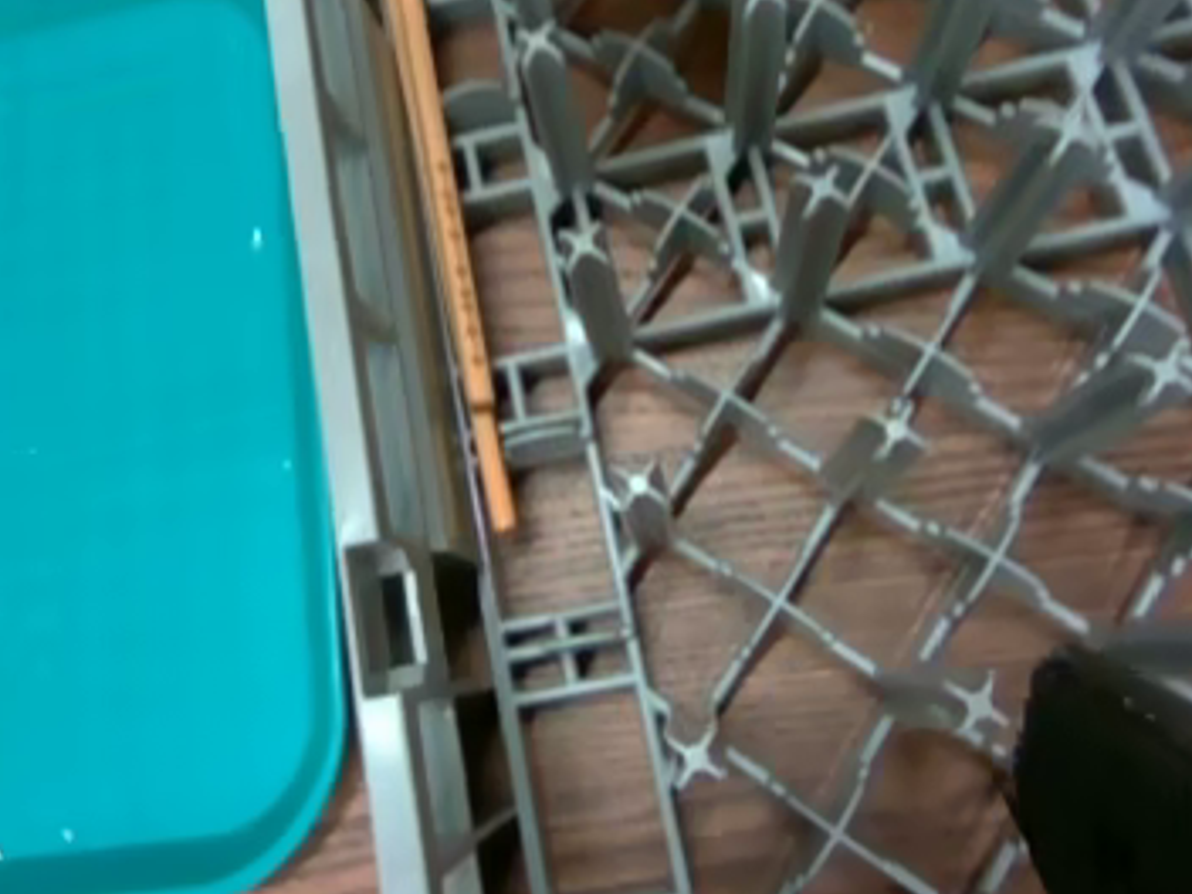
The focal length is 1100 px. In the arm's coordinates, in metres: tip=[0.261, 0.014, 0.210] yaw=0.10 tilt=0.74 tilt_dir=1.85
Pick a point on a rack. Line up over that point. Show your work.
Rack: pixel (309, 208)
Going straight down, the gripper lands at: (621, 662)
Gap right in the image: about -0.061 m
Gap up in the image: about 0.097 m
Image right, in the arm's axes = (cos(yaw), sin(yaw)) = (cos(0.10), sin(0.10)) = (0.995, 0.100)
Image up, in the arm's axes = (-sin(yaw), cos(yaw)) = (-0.100, 0.995)
Move = gap right * image right + gap up * image up = -0.061 * (0.995, 0.100) + 0.097 * (-0.100, 0.995) = (-0.070, 0.090) m
Target = tip + move = (0.261, 0.014) + (-0.070, 0.090) = (0.191, 0.104) m
Length of the move = sqrt((-0.070)^2 + 0.090^2) = 0.114 m
Lined up before the move (within 0.02 m)? 0.114 >= 0.02, so no
